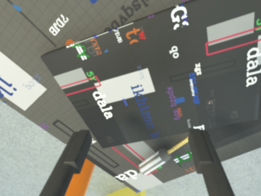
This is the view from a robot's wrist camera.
**Question:** the book at (170, 68) vs the screwdriver at (159, 158), which is further away
**Answer:** the screwdriver

**Question:** the surface at (11, 125) vs the surface at (188, 158), which is further away
**Answer:** the surface at (11, 125)

**Question:** the surface at (172, 184) vs the surface at (151, 116), which is further away
**Answer:** the surface at (172, 184)

**Question:** Say the depth of the surface at (92, 57). I need it in mm.
**Answer:** ~173 millimeters

**Question:** What's the depth of the surface at (153, 12) in this frame (mm)?
**Answer:** ~155 millimeters

